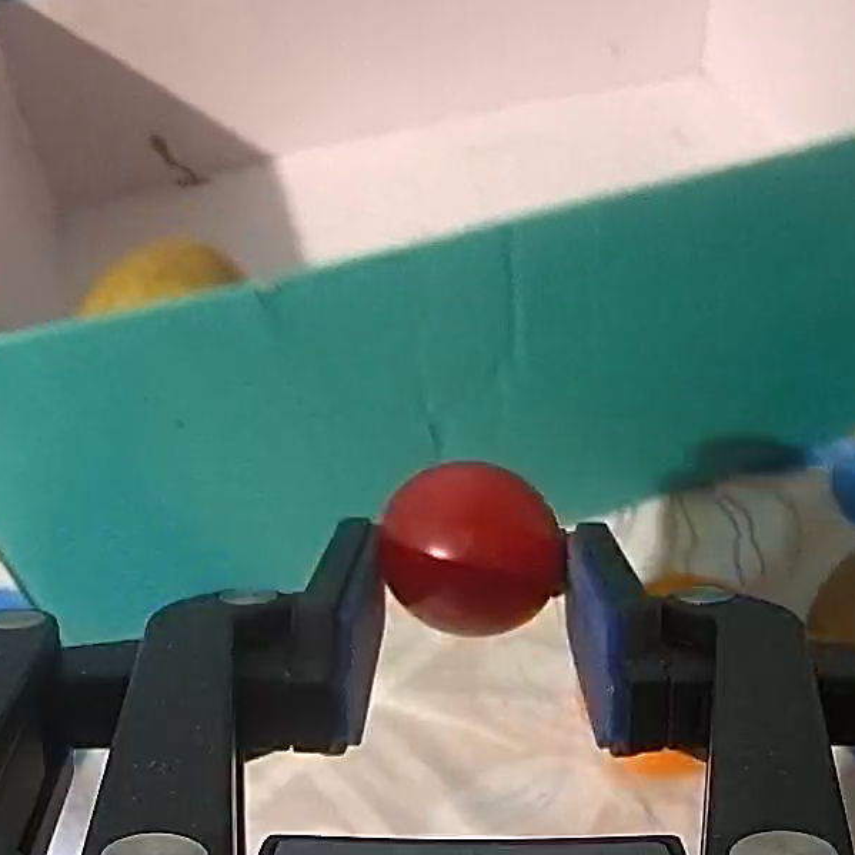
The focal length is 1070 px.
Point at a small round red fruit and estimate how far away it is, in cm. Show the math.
Position in the image: (468, 545)
Edges: (378, 549), (565, 549)
Apparent size = 565 - 378 = 187 px
Real size: about 2.4 cm
Distance from the camera = focal length * real size / apparent size = 1070 * 2.4 / 187 = 13.7 cm
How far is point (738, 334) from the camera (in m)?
0.24
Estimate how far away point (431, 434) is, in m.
0.23
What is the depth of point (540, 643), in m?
0.25
